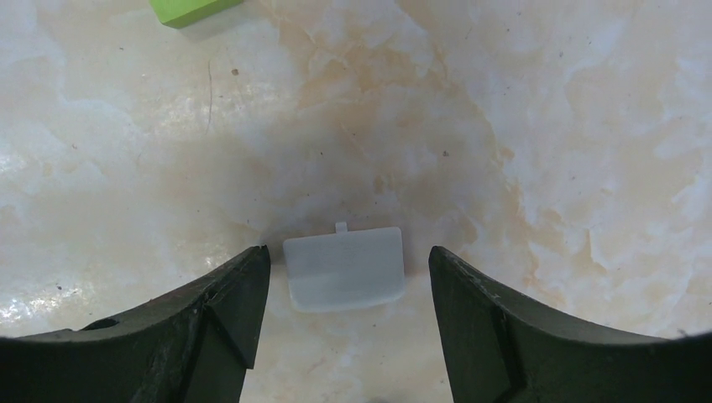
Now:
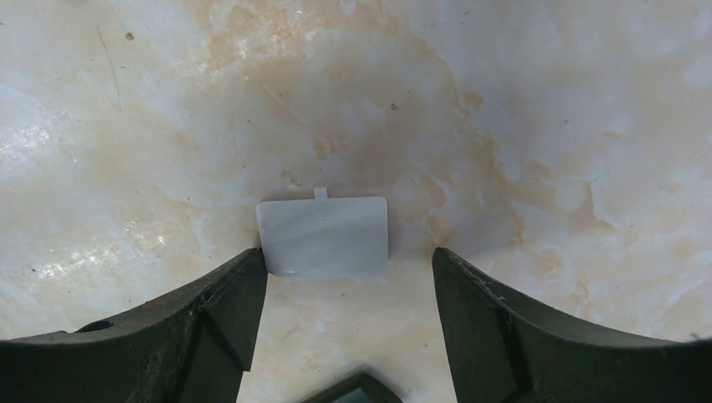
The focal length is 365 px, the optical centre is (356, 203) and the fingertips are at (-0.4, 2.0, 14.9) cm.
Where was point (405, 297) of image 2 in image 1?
[429, 329]
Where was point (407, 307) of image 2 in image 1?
[431, 340]
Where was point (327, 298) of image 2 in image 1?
[358, 329]
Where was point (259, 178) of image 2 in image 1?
[319, 206]
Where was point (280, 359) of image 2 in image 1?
[299, 397]
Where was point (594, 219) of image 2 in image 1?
[591, 261]
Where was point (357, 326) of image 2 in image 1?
[381, 359]
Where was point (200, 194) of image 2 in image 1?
[260, 217]
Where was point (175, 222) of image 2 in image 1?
[228, 244]
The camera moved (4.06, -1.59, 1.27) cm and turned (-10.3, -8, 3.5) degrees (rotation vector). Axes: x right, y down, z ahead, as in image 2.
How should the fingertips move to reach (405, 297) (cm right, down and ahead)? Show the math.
Same point in image 1: (429, 329)
Lens distortion: small
Without the rotation = (429, 329) rotated by (10.3, 8, -3.5) degrees = (485, 256)
Parallax in x = 485 - 405 = 80 px
Pixels from centre = 485 - 356 = 129 px
Depth = (focal length * move right - pixels from centre * move ahead) / parallax = (365 * 4.06 - 129 * 1.27) / 80 = (1481.9 - 163.83) / 80 = 1318.07 / 80 = 16.5 cm
Right of the camera = (x - centre x) * depth / focal length = (405 - 356) * 16.5 / 365 = 2.2 cm
Down from the camera = (y - centre y) * depth / focal length = (297 - 203) * 16.5 / 365 = 4.2 cm
From the fingertips = (right, down, depth) - fingertips = (2.2, 4.2, 16.5) - (-0.4, 2.0, 14.9) = (2.6, 2.2, 1.6) cm
If I closed now, would that point be between the fingertips? no
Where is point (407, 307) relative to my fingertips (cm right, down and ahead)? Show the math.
Same point in image 1: (431, 340)
Lens distortion: small
Without the rotation = (431, 340) rotated by (10.3, 8, -3.5) degrees = (487, 267)
Parallax in x = 487 - 407 = 80 px
Pixels from centre = 487 - 356 = 131 px
Depth = (focal length * move right - pixels from centre * move ahead) / parallax = (365 * 4.06 - 131 * 1.27) / 80 = (1481.9 - 166.37) / 80 = 1315.53 / 80 = 16.4 cm
Right of the camera = (x - centre x) * depth / focal length = (407 - 356) * 16.4 / 365 = 2.3 cm
Down from the camera = (y - centre y) * depth / focal length = (307 - 203) * 16.4 / 365 = 4.7 cm
From the fingertips = (right, down, depth) - fingertips = (2.3, 4.7, 16.4) - (-0.4, 2.0, 14.9) = (2.7, 2.7, 1.5) cm
If I closed now, would that point be between the fingertips? no
